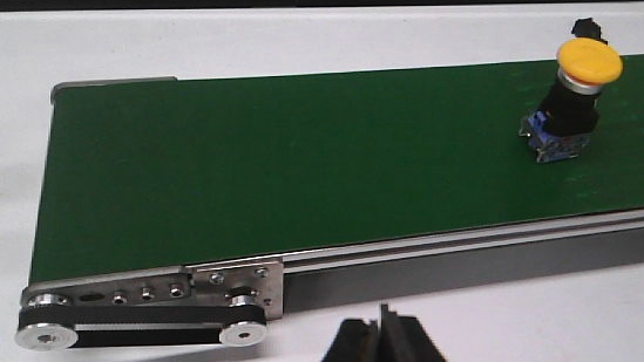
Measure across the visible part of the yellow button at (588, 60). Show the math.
True size ≈ 3.7 cm
Opposite edges: (559, 52), (622, 70)
Size in the image = √((622 − 559)² + (70 − 52)²) = 66 px
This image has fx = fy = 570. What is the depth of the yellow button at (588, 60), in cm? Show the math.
Distance = focal length × true size / size in the image = 570 × 3.7 / 66 = 32.0 cm
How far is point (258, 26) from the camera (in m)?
0.551
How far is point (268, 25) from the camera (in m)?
0.554
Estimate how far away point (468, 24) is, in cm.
59.0
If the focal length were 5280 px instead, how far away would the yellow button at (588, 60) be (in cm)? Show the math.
Distance = focal length × true size / size in the image = 5280 × 3.7 / 66 = 296.0 cm
